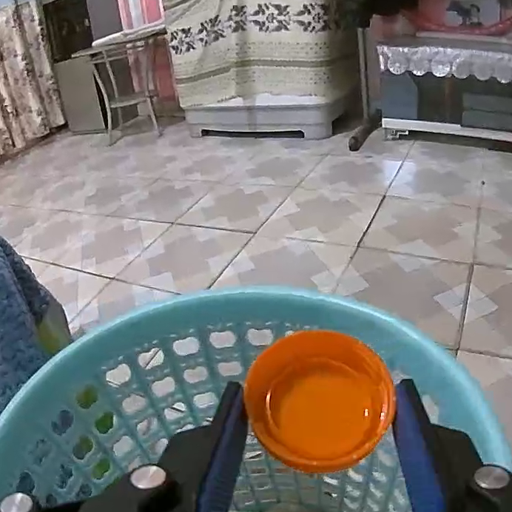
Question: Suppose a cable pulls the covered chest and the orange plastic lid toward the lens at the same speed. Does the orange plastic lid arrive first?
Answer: yes

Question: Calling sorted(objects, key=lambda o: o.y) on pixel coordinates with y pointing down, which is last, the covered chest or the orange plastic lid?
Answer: the orange plastic lid

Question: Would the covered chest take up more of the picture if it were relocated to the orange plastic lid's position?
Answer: yes

